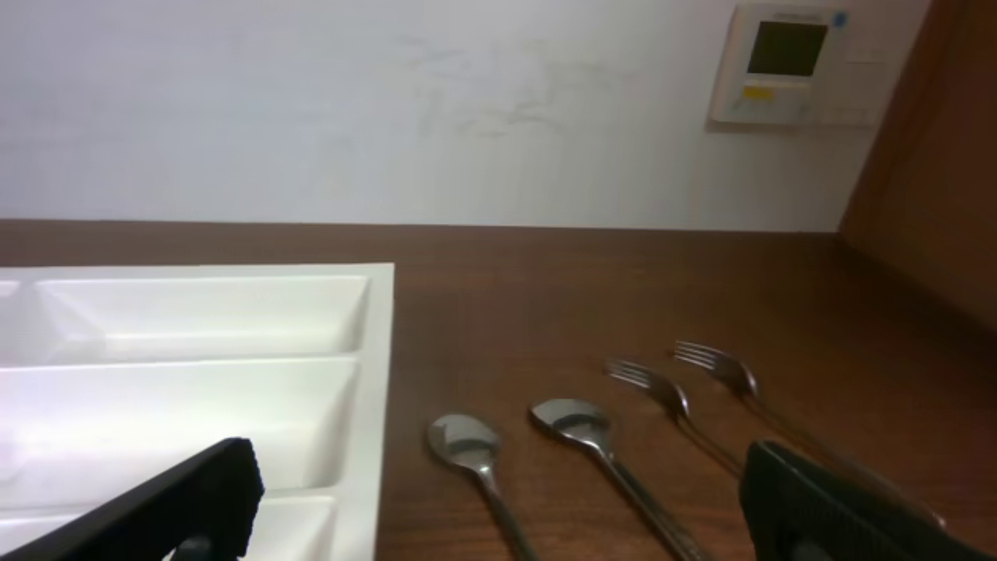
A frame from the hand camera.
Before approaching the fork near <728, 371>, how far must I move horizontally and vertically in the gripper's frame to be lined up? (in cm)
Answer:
right: 18.5, down: 16.3
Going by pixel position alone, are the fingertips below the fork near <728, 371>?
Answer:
yes
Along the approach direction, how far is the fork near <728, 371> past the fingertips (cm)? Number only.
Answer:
26.4
